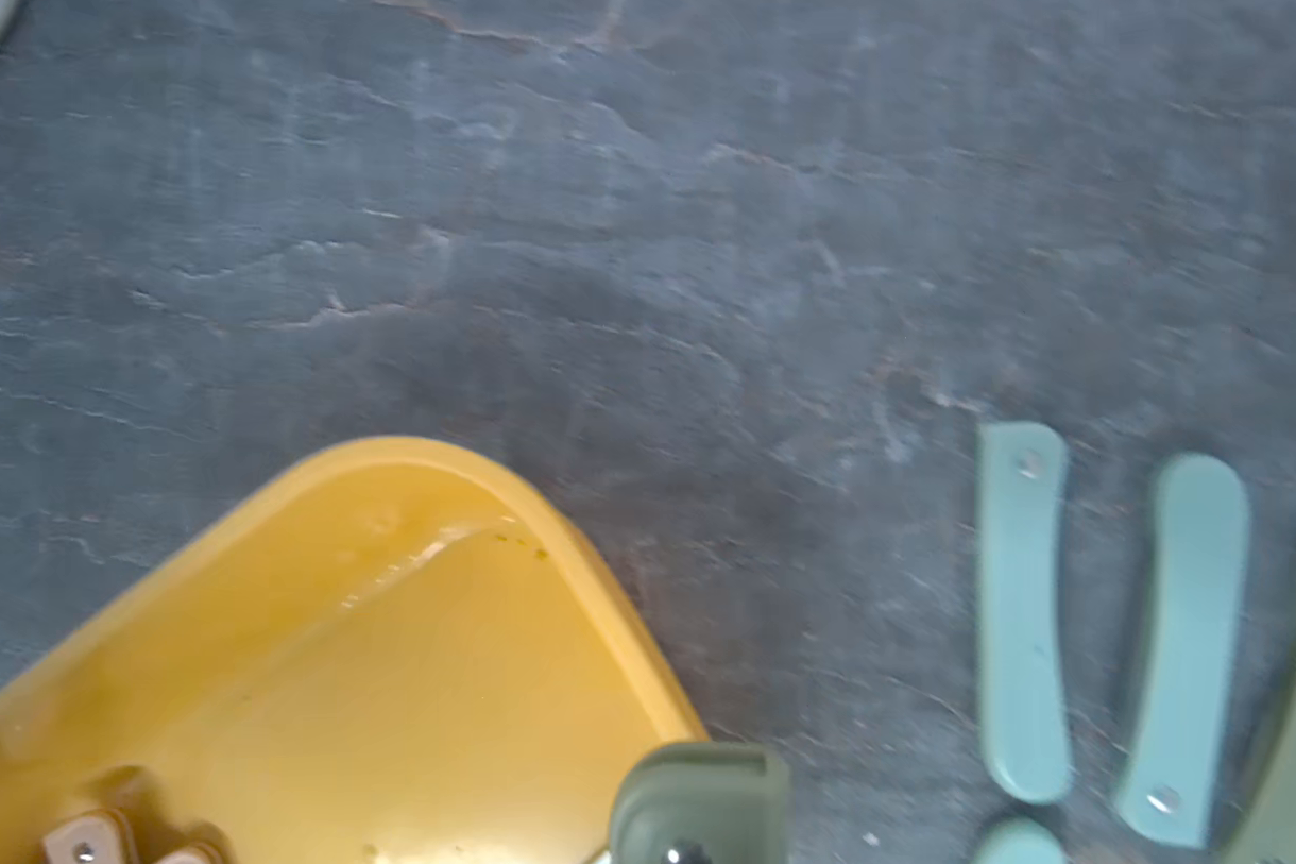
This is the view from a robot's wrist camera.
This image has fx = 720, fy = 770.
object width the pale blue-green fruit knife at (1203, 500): 2.4 cm.
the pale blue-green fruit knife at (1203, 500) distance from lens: 19.5 cm.
